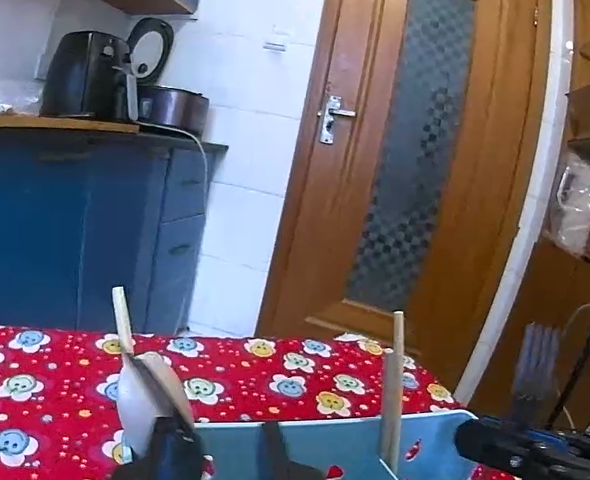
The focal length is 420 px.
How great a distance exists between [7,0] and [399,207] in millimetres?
1462

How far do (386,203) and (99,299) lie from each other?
1.011 metres

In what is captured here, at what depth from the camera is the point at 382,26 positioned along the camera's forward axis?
1370 mm

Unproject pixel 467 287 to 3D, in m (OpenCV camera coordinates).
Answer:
(0.655, 0.151, 1.477)

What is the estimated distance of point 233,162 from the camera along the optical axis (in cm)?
156.2

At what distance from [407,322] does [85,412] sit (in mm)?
1415

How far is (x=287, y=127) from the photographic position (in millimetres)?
1511

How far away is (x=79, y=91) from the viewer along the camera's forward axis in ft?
3.252

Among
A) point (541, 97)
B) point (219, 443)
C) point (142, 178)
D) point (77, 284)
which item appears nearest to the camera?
point (219, 443)

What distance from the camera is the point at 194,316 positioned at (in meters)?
1.680

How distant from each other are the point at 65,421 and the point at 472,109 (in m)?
1.531

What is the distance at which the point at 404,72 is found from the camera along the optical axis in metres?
1.395

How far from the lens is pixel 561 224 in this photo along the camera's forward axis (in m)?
1.147

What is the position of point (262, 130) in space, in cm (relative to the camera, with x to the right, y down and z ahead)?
(-11.0, -41.3, 152.5)

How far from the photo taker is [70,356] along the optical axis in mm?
330

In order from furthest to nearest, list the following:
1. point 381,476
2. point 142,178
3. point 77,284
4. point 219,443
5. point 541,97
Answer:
point 541,97
point 142,178
point 77,284
point 381,476
point 219,443

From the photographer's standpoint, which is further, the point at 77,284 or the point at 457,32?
the point at 457,32

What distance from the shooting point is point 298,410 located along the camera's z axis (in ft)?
1.140

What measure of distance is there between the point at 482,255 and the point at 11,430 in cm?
153.0

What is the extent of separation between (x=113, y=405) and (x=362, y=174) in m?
1.301

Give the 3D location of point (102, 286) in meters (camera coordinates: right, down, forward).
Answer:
(-0.484, 0.107, 0.973)

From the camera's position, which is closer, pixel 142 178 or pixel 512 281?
pixel 142 178
